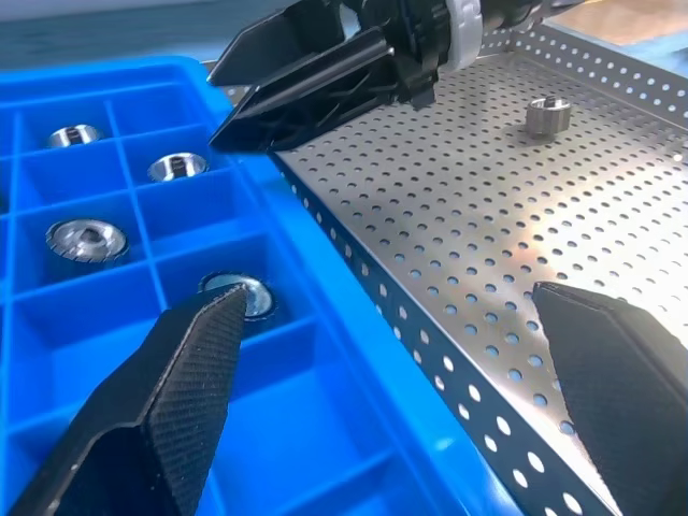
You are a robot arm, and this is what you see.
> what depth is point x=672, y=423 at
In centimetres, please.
Close to 6.0 centimetres.
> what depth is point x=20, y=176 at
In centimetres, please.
Close to 21.2 centimetres.
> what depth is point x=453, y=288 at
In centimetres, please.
Close to 24.3 centimetres.
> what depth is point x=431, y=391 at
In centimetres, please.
Close to 12.3 centimetres.
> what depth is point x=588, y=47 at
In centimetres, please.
Close to 46.1 centimetres.
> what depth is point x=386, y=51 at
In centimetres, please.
Close to 16.0 centimetres.
